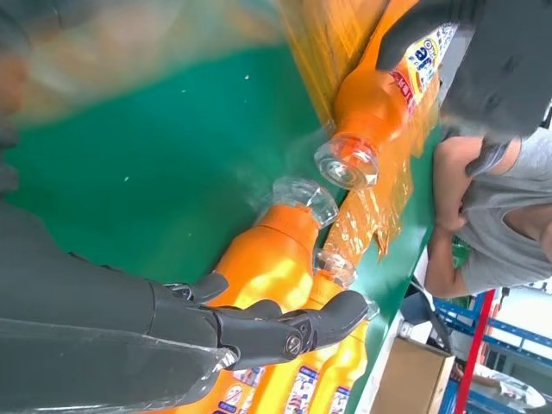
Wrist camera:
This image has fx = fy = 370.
How far off is pixel column 507, row 267 from pixel column 393, row 127?
Options: 68.8 cm | 110.5 cm
Answer: 68.8 cm
Which sits closer to the camera, pixel column 369, row 116 or pixel column 544, row 137, in this frame?
Options: pixel column 369, row 116 | pixel column 544, row 137
Answer: pixel column 369, row 116
Find which of pixel column 348, row 147 and pixel column 507, row 267 lies farther from the camera.
Options: pixel column 507, row 267 | pixel column 348, row 147
Answer: pixel column 507, row 267
Is the distance from the camera to pixel column 393, row 127 smaller than the distance from the camera to pixel column 236, row 235?
Options: No | Yes
Answer: No
Estimate how far from the lens pixel column 208, row 261 is.
Options: 14.9 cm | 7.2 cm | 30.7 cm | 63.5 cm
Answer: 30.7 cm
Calculate the distance from pixel column 369, row 116 to pixel column 236, row 235.
Options: 28.1 cm | 17.7 cm
Answer: 17.7 cm
